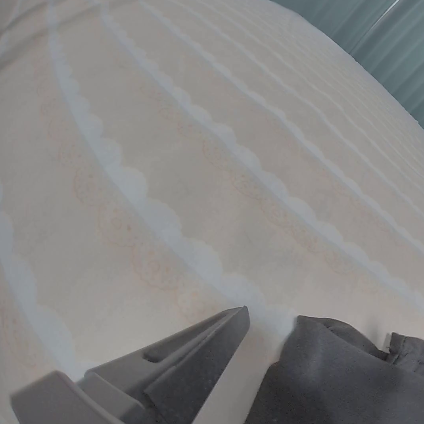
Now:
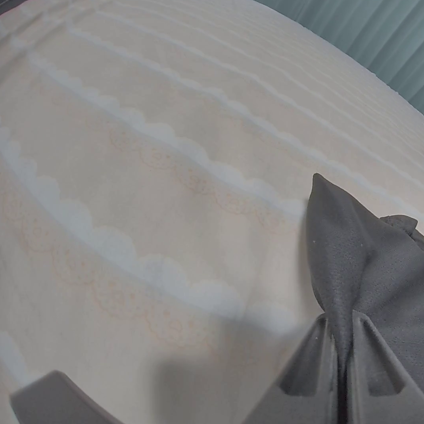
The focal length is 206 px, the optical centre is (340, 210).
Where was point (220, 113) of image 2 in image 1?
[222, 164]
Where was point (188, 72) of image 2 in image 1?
[204, 100]
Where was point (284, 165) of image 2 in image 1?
[284, 251]
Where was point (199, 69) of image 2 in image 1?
[219, 97]
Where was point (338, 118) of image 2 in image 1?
[370, 179]
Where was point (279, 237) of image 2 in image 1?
[250, 360]
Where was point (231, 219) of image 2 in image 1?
hidden
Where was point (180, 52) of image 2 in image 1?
[206, 71]
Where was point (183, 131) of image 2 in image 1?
[167, 187]
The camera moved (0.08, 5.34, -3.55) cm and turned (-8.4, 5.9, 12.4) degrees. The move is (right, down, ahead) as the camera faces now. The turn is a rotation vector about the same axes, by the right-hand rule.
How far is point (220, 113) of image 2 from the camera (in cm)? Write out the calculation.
Same point in image 1: (222, 164)
Lens distortion: too large to triangulate
Estimated depth ≈ 15.3 cm
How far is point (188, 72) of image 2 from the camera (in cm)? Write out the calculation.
Same point in image 1: (204, 100)
Lens distortion: too large to triangulate
Estimated depth ≈ 15.6 cm
